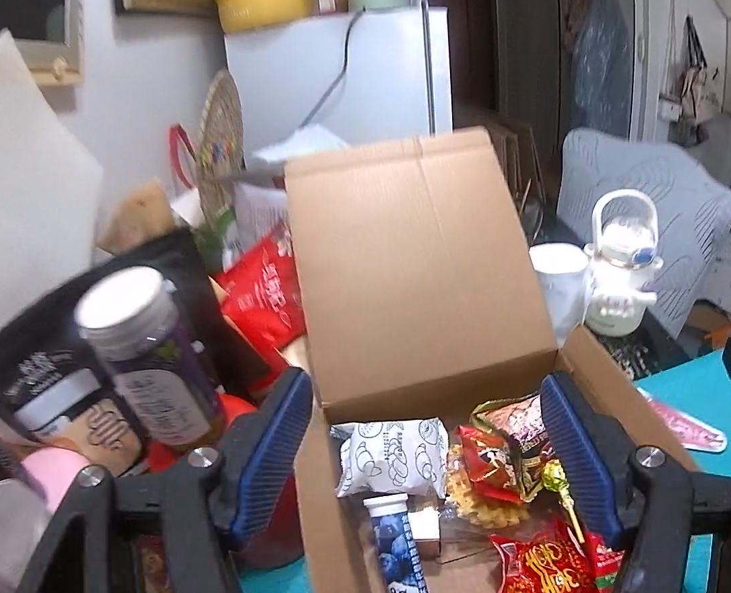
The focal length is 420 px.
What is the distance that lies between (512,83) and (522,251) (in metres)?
3.465

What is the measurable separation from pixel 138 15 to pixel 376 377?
0.706 m

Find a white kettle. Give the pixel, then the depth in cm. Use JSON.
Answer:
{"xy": [620, 274], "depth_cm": 43.9}

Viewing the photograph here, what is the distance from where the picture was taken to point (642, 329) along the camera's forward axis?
0.496 m

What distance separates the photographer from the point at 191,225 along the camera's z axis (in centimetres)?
57.8

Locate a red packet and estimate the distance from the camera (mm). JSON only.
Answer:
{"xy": [549, 567], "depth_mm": 250}

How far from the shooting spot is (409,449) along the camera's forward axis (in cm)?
30.2

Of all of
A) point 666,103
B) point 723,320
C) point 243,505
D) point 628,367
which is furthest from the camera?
point 666,103

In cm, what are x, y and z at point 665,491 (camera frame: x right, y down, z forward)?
(5.4, 3.9, 5.6)

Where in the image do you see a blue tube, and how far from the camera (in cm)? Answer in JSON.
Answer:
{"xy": [407, 574], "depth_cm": 24.7}

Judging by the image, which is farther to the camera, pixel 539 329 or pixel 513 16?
pixel 513 16

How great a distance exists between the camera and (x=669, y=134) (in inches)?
58.07

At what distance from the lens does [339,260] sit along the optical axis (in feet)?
1.271

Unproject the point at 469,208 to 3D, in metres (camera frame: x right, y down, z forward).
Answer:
(0.105, -0.088, 0.402)

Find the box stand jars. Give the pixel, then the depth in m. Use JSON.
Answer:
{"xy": [148, 355], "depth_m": 0.203}

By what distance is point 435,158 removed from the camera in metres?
0.418

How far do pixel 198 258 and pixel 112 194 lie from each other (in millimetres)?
346

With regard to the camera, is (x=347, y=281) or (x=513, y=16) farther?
(x=513, y=16)

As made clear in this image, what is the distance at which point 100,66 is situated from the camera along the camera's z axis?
0.443 meters

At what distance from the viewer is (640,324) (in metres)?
0.507

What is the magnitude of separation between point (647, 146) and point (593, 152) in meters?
0.119

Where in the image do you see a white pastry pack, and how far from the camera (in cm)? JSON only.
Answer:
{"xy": [394, 453], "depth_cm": 30.0}

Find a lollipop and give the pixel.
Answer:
(559,483)
